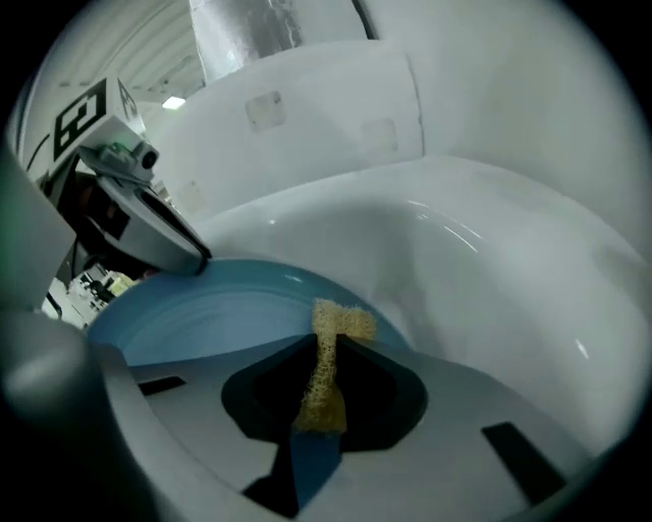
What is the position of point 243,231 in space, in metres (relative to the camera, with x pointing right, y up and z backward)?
(-0.098, 0.033, -0.167)

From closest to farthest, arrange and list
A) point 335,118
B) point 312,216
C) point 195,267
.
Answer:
point 195,267 < point 312,216 < point 335,118

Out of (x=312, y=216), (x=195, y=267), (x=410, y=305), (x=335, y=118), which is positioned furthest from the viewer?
(x=335, y=118)

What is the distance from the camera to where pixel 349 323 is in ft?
0.388

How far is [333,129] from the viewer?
20.2cm

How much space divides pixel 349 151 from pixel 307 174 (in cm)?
8.2

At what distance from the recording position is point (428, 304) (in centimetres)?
10.4

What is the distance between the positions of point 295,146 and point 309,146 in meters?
0.021

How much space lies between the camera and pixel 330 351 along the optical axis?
0.329 ft

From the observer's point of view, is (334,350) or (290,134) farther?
(290,134)

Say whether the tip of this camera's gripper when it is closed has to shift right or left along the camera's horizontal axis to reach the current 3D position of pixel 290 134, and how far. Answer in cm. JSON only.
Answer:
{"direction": "left", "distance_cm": 5.0}

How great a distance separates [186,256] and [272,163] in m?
0.210

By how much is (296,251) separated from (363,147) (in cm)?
21.2

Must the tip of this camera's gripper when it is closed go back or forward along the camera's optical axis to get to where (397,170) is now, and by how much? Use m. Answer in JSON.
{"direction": "forward", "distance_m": 0.061}

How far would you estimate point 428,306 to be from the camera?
0.103 meters

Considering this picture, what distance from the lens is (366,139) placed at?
212 millimetres

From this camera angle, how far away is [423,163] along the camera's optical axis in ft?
0.541

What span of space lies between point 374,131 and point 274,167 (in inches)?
6.97

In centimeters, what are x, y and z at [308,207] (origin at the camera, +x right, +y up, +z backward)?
(-2.0, 5.4, -15.4)

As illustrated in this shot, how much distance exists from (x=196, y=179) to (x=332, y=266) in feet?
0.984

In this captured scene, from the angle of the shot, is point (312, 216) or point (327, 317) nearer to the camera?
point (327, 317)

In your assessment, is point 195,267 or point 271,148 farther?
point 271,148

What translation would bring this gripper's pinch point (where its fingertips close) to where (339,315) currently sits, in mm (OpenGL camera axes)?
(17, 8, -14)

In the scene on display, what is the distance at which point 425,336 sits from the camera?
0.104 meters

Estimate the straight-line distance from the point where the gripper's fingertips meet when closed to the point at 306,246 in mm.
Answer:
78

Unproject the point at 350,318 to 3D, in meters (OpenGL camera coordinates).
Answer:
(0.019, -0.048, -0.120)

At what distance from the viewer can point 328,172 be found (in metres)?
0.243
